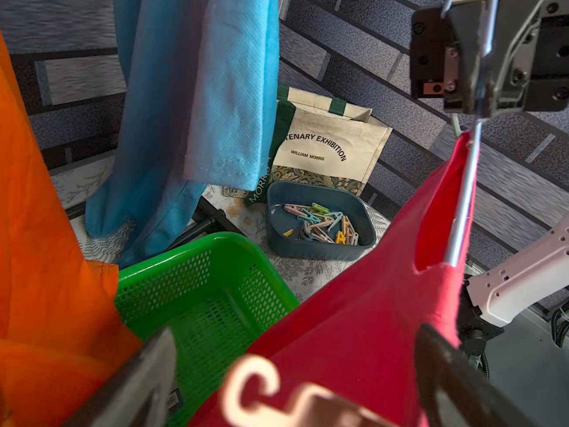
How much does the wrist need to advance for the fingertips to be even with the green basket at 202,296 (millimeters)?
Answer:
281 mm ahead.
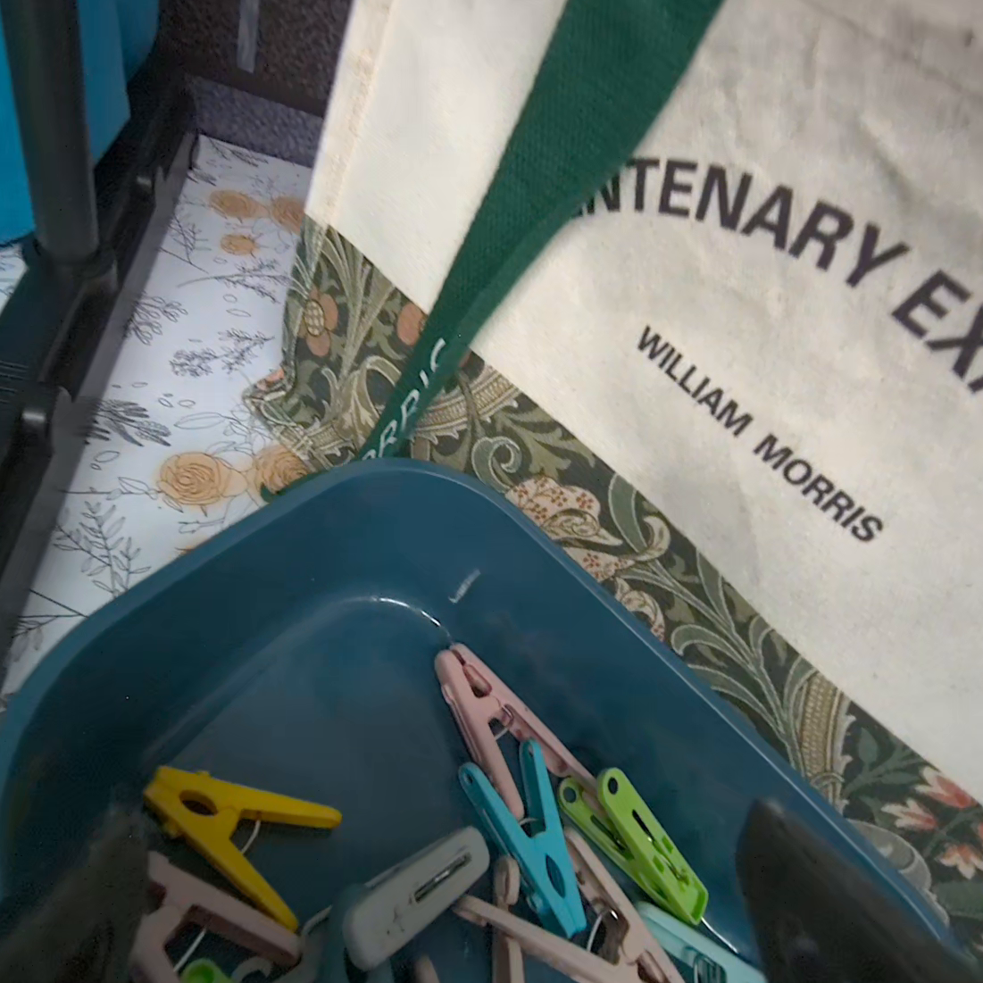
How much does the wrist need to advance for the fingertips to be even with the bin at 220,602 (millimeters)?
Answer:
80 mm ahead.
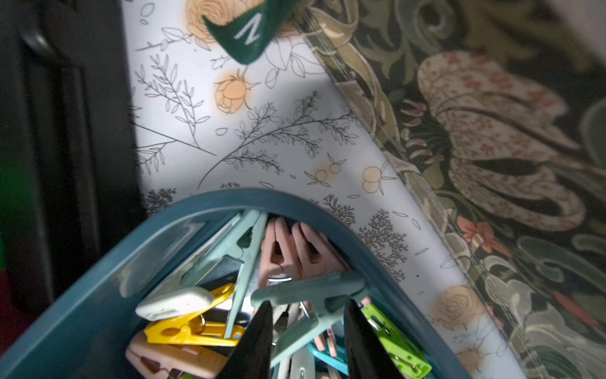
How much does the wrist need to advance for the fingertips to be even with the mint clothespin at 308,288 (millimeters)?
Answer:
8 mm ahead.
